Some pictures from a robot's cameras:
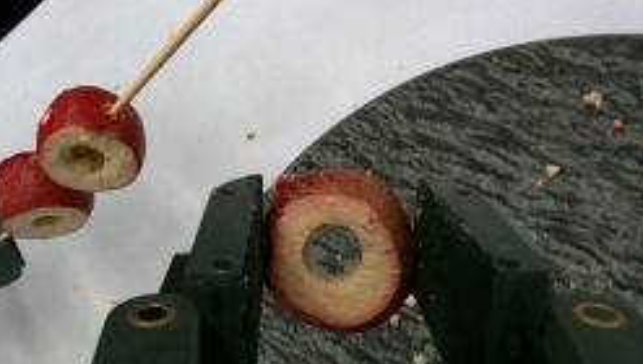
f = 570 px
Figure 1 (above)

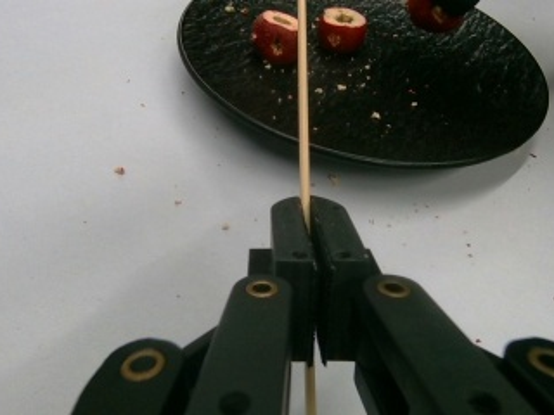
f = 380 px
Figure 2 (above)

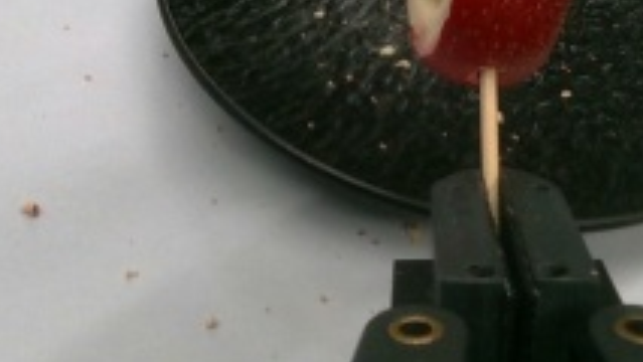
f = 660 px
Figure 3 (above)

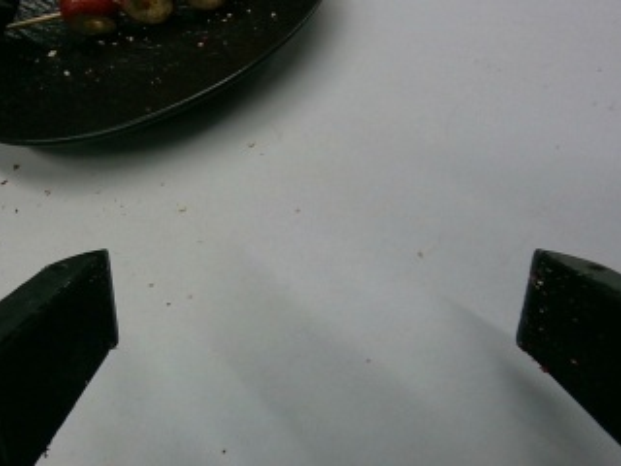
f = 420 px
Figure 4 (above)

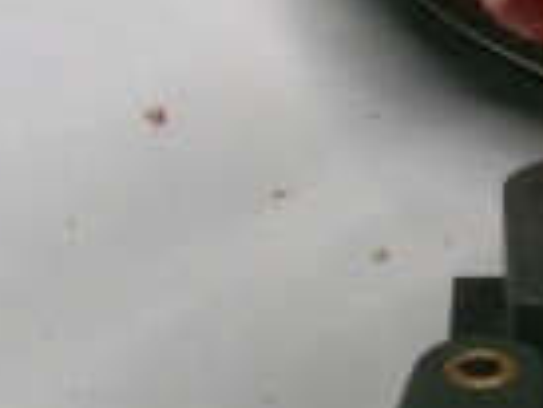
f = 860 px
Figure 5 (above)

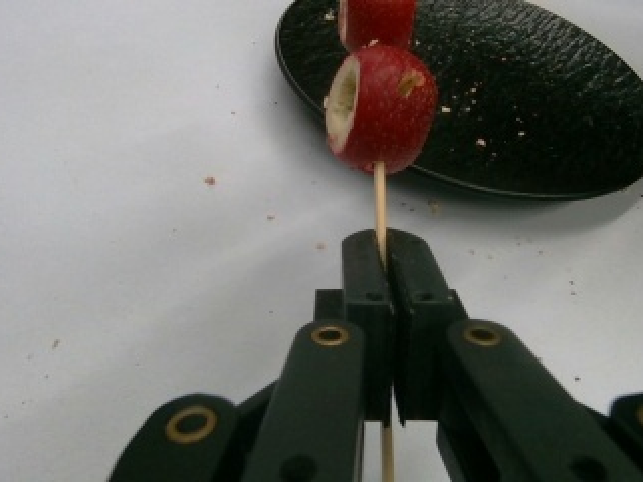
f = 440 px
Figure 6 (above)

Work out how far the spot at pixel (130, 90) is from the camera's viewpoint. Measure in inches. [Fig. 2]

8.0 inches

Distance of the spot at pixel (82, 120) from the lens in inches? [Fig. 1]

5.8 inches

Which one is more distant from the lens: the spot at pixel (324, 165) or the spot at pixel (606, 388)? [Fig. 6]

the spot at pixel (324, 165)

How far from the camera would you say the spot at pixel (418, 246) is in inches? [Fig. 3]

6.9 inches

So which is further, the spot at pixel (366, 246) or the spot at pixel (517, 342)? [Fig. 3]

the spot at pixel (366, 246)

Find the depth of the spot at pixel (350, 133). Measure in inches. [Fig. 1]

7.7 inches

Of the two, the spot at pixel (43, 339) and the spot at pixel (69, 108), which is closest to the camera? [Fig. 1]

the spot at pixel (69, 108)

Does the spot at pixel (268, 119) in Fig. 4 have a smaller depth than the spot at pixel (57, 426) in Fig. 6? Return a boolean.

false

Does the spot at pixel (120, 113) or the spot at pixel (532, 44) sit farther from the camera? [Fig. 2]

the spot at pixel (532, 44)

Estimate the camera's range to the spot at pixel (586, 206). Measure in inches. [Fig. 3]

6.3 inches

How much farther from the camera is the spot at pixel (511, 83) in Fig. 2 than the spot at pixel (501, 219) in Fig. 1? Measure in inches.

5.1 inches

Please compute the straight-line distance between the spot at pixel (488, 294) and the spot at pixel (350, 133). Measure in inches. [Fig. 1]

4.9 inches

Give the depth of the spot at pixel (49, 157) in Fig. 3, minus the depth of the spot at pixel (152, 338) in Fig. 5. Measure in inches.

1.3 inches

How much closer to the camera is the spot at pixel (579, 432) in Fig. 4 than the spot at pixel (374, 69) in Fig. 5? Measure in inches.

3.7 inches

